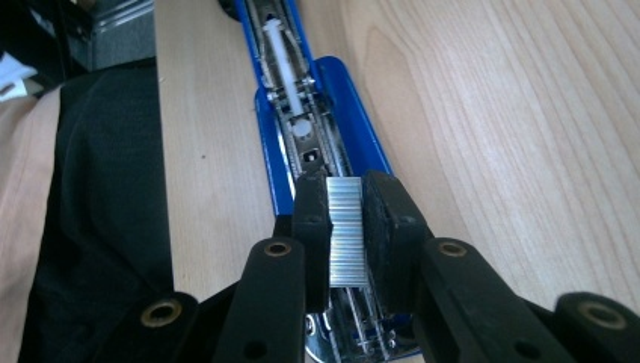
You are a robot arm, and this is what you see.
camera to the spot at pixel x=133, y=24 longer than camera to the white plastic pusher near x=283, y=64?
Yes
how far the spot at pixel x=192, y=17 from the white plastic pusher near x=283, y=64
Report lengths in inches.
About 4.2 in
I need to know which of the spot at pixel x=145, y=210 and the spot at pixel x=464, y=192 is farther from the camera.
The spot at pixel x=145, y=210
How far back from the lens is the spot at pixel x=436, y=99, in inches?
About 5.9 in
